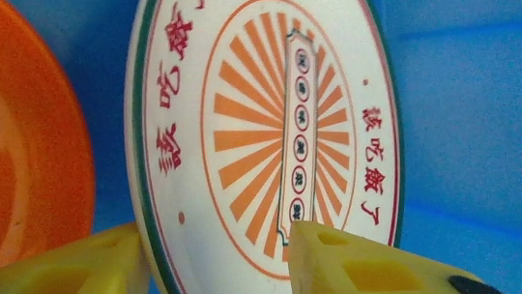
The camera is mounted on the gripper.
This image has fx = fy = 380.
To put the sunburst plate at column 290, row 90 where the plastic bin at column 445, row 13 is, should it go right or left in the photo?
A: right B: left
A
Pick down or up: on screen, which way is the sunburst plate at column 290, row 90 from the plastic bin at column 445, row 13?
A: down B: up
A
